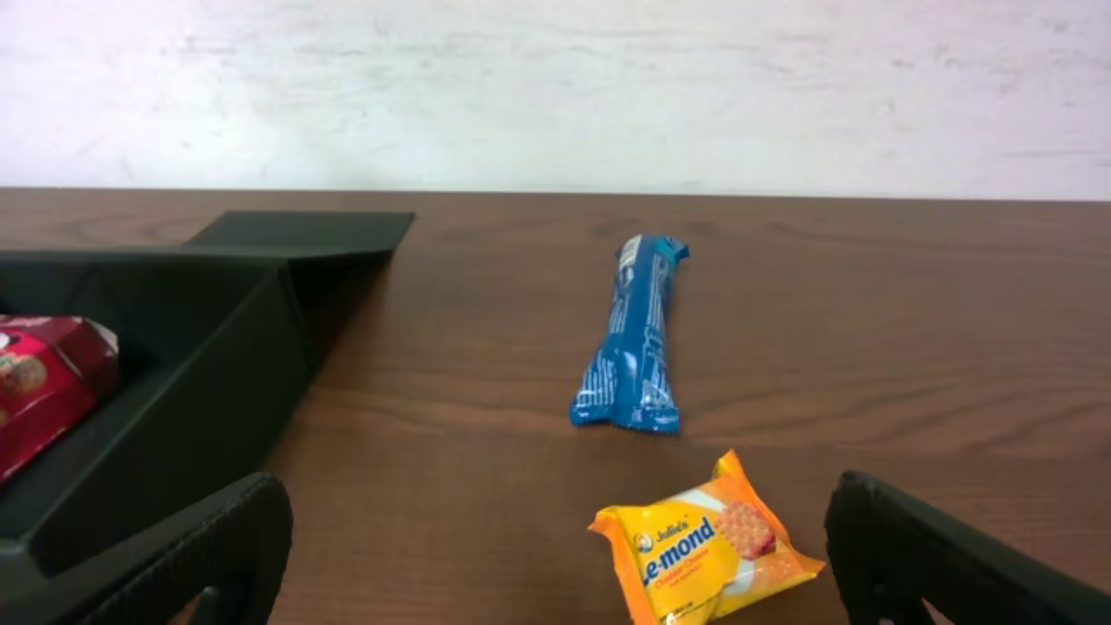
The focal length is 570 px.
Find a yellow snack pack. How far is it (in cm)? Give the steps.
Pixel: (707, 558)
Endpoints: (622, 584), (773, 513)
Size in pixels = √((773 − 622)² + (584 − 513)²) = 167 px
Real size ≈ 7.4 cm
Distance from the camera = focal length × real size ÷ size in pixels = 570 × 7.4 ÷ 167 = 25.3 cm
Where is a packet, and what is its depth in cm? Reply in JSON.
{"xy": [622, 396], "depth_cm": 31.1}
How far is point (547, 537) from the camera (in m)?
0.260
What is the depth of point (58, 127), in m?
0.628
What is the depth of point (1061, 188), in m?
0.570
